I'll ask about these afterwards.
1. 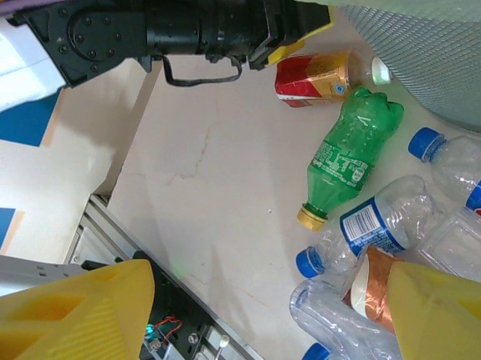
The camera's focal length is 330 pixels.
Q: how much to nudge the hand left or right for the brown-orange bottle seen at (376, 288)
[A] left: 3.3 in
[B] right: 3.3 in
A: [B]
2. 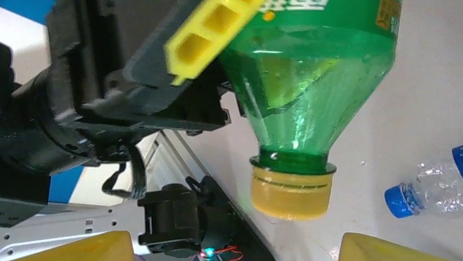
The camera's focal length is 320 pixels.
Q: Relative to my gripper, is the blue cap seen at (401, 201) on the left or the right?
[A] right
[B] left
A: [A]
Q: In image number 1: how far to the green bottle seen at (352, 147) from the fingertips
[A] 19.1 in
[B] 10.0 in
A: [B]
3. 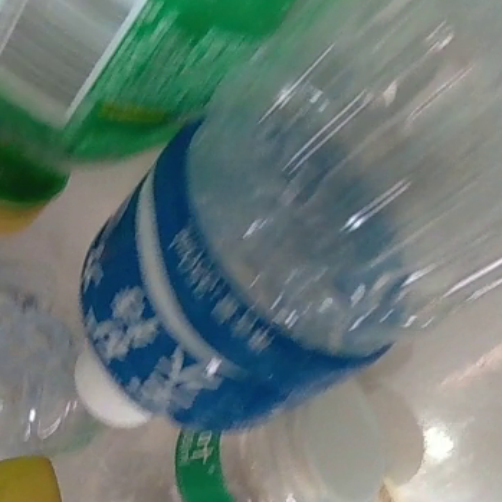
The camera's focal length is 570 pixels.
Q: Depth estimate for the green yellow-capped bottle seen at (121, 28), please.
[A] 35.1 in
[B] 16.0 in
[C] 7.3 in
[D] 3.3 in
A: [D]
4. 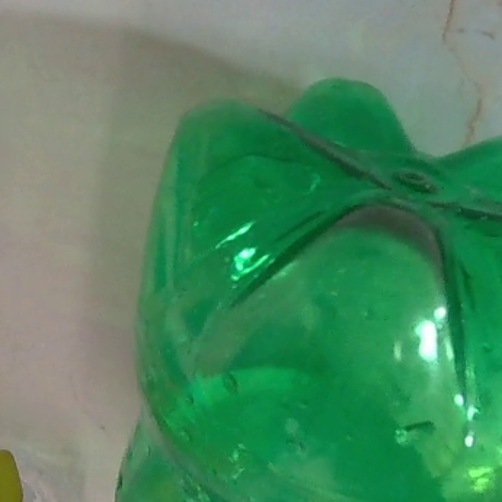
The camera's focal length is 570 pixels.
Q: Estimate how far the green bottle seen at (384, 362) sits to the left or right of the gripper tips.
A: Right: 0.5 in.
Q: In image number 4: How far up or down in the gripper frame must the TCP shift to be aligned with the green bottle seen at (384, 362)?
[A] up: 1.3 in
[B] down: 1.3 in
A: [A]
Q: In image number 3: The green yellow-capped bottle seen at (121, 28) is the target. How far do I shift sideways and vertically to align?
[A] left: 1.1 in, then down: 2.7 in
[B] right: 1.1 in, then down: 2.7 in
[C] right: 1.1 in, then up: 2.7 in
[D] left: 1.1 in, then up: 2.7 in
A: [D]
